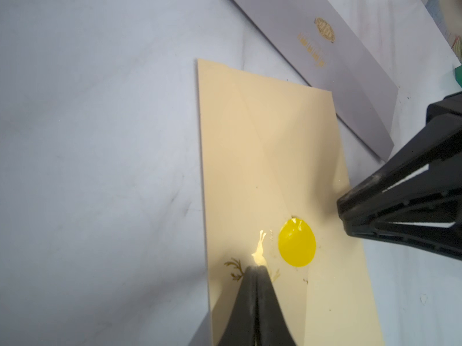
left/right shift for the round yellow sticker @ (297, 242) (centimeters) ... right by 2.4
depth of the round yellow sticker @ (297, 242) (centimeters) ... 11.6
